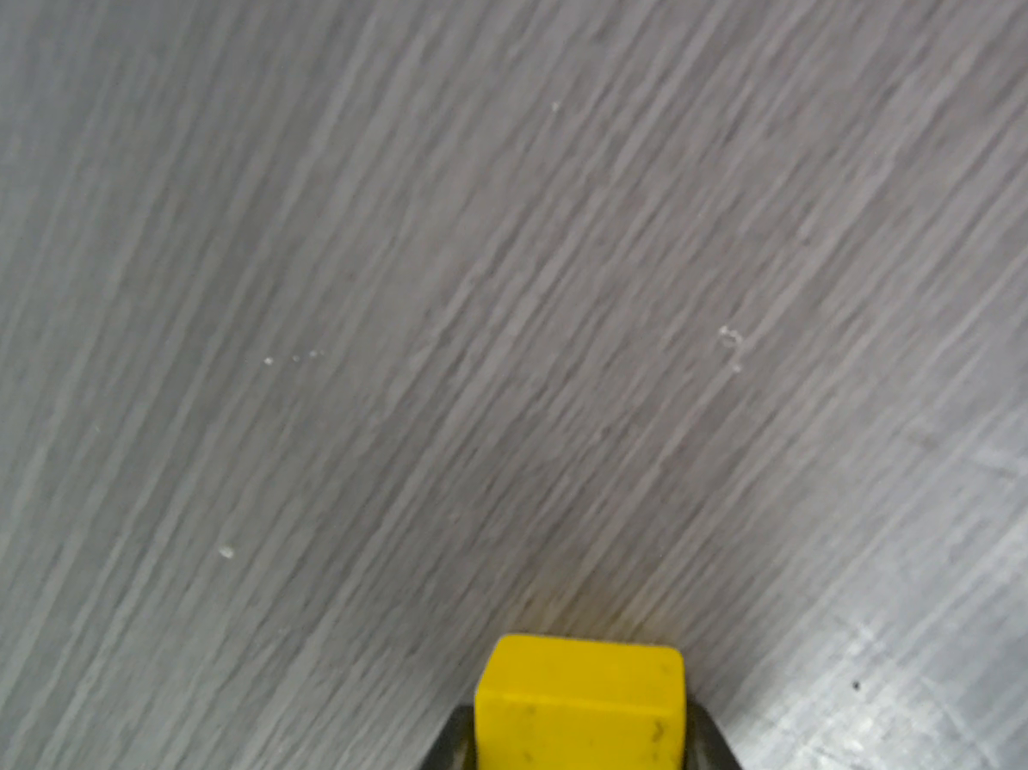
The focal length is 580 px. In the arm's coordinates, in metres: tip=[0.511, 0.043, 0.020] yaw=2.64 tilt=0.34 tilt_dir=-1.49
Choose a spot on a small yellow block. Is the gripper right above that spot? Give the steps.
Small yellow block: pixel (580, 708)
Going straight down, the gripper lands at: (597, 731)
Error right in the picture ≈ 0.000 m
Error up in the picture ≈ 0.013 m
Picture right, in the arm's axes = (cos(yaw), sin(yaw)) = (cos(2.64), sin(2.64)) = (-0.877, 0.481)
Picture up, in the arm's axes = (-sin(yaw), cos(yaw)) = (-0.481, -0.877)
Move = error right × picture right + error up × picture up = 0.000 × (-0.877, 0.481) + 0.013 × (-0.481, -0.877) = (-0.006, -0.011) m
Target = tip + move = (0.511, 0.043) + (-0.006, -0.011) = (0.505, 0.032) m
Distance to move = √((-0.006)² + (-0.011)²) = 0.013 m
Lined up (within 0.02 m)? 0.013 < 0.02, so yes
